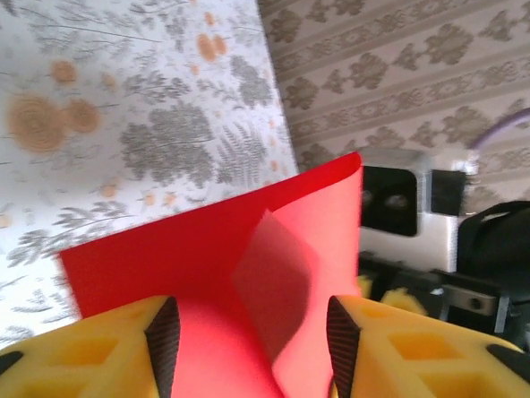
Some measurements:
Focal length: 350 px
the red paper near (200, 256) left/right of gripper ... left
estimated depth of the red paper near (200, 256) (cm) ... 9
